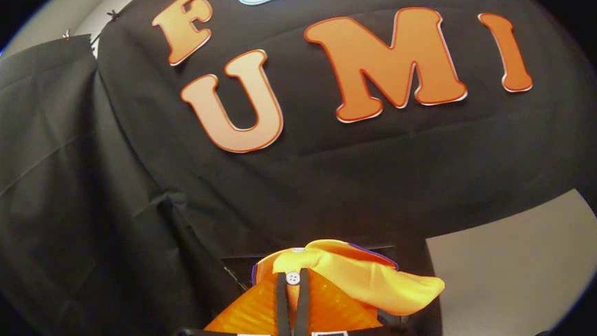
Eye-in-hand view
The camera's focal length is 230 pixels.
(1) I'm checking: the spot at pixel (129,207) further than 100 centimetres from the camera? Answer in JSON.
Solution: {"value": false}
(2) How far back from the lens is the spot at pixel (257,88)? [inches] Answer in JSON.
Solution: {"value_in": 22.5}
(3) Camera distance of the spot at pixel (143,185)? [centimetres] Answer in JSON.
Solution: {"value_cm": 68.5}
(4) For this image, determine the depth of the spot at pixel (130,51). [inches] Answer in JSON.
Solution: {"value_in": 23.5}
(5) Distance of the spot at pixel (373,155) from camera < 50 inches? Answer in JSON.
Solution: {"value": true}
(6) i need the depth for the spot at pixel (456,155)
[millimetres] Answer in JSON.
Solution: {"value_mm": 522}
